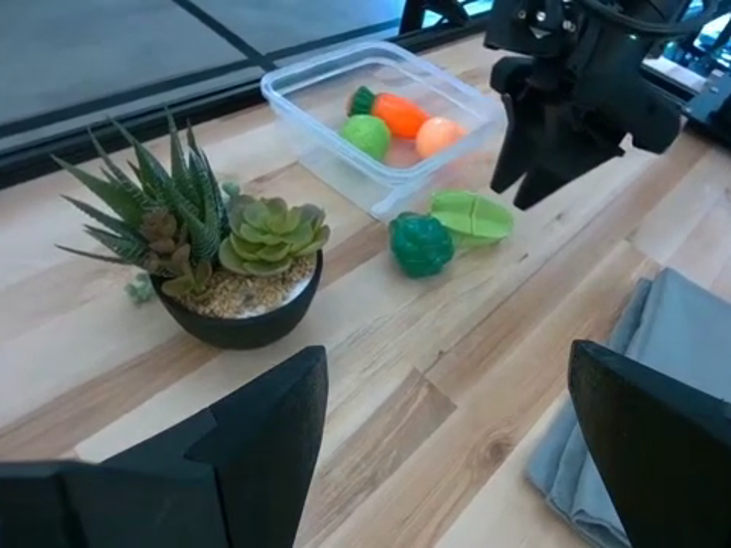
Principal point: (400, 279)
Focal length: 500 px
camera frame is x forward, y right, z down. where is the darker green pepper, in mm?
(372, 15, -28)
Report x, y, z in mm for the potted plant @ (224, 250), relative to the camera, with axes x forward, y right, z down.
(283, -101, -17)
